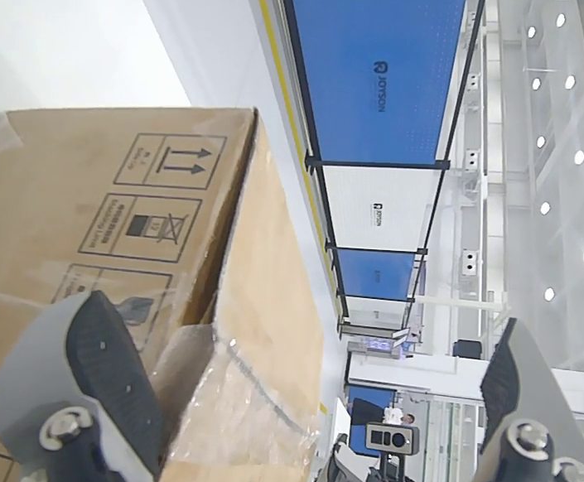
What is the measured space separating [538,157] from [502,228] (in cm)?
126.2

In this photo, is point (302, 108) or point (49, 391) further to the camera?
point (302, 108)

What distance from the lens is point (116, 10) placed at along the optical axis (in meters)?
0.34

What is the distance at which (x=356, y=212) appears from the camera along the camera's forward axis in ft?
13.03

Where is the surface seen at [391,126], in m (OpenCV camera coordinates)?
(0.729, -0.830, 3.017)

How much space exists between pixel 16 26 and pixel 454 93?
2.84 m

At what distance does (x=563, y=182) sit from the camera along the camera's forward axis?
5.89 meters

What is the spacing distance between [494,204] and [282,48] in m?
5.17

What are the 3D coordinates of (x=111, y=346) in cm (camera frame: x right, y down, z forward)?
(-4.7, 2.7, 10.1)

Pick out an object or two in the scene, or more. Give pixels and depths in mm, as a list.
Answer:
- box (98, 257): 181 mm

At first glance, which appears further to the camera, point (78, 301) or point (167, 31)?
point (167, 31)

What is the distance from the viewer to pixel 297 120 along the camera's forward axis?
310.7cm

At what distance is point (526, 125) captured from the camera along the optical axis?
21.770 ft

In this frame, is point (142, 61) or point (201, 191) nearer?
point (201, 191)

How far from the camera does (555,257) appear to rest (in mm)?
5883

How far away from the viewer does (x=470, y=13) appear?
225.4 centimetres

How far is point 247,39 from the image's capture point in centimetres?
215.2

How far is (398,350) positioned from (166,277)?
265.12 inches
